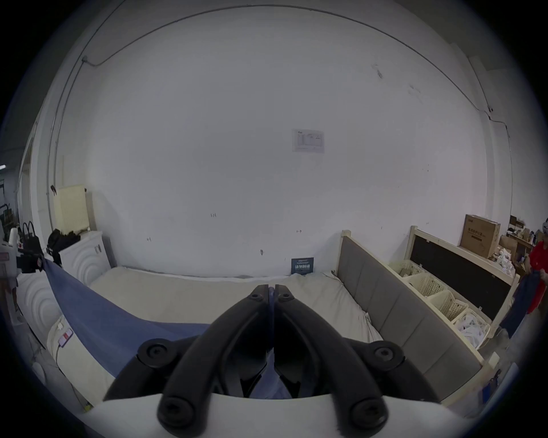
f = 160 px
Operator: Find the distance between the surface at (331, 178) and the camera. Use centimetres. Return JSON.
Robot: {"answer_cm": 107.9}
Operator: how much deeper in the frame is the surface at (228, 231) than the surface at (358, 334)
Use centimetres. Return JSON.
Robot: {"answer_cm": 56.9}
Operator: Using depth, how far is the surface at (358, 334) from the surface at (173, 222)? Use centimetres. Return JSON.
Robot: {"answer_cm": 136.9}
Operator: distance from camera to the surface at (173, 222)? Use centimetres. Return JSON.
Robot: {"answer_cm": 108.2}
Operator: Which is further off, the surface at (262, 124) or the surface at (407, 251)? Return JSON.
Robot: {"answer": "surface at (407, 251)"}
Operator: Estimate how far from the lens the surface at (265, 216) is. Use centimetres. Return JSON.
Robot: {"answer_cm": 111.4}
